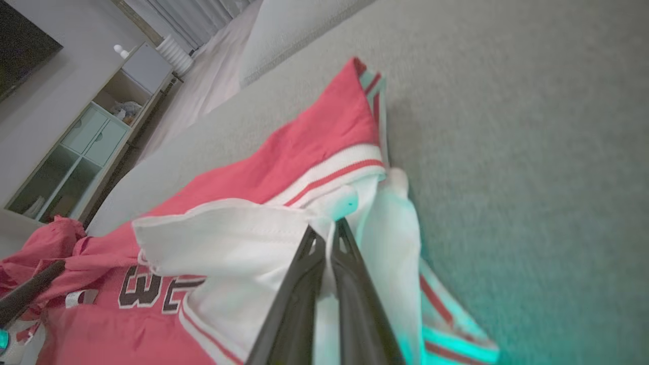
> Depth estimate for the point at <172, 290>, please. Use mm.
186 mm
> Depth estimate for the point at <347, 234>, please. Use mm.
94 mm
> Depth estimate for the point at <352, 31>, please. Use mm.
253 mm
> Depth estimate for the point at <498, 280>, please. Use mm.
94 mm
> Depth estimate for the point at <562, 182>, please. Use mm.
96 mm
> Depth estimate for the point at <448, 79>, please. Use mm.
148 mm
